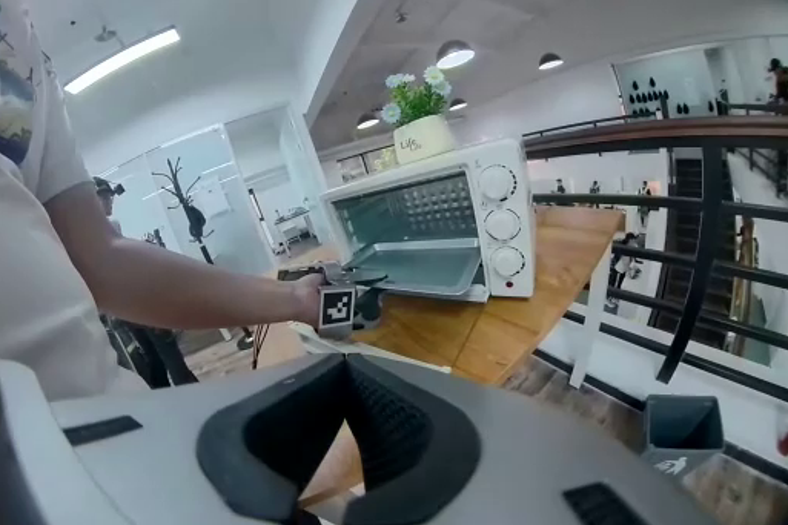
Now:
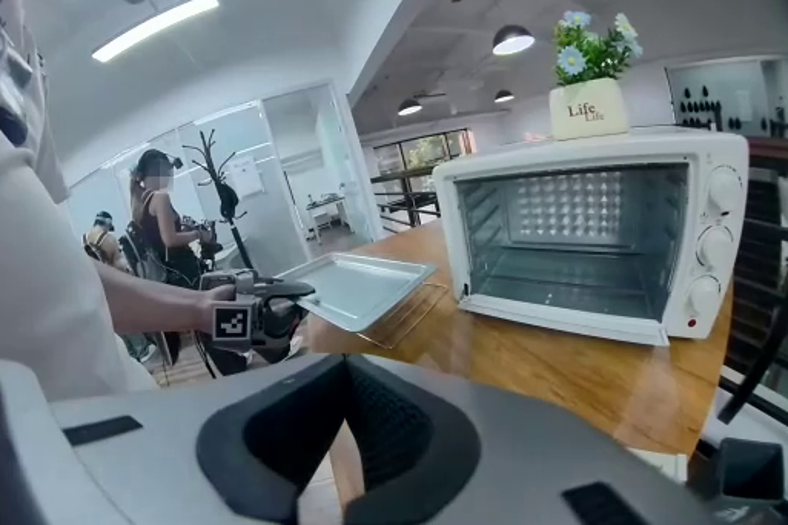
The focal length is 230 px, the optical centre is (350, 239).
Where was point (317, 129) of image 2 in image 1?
[280, 147]
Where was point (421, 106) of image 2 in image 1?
[378, 119]
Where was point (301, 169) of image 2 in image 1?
[267, 186]
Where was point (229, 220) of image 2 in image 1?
[198, 239]
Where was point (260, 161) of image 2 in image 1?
[224, 181]
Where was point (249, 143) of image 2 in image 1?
[213, 164]
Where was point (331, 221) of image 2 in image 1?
[299, 234]
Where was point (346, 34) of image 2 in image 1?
[300, 59]
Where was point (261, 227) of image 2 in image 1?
[231, 244]
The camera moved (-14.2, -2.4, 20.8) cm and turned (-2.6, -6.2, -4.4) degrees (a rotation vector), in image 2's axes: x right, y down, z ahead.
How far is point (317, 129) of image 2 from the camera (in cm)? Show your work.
Match in image 1: (280, 147)
Lens distortion: small
Corrected for the turn = (280, 147) rotated by (2.6, 6.2, 4.4) degrees = (313, 133)
Disparity in x = 313 − 317 = -4 px, too small to triangulate
Depth ≈ 342.5 cm
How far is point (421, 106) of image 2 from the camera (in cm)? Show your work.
Match in image 1: (378, 119)
Lens distortion: too large to triangulate
Depth ≈ 464.8 cm
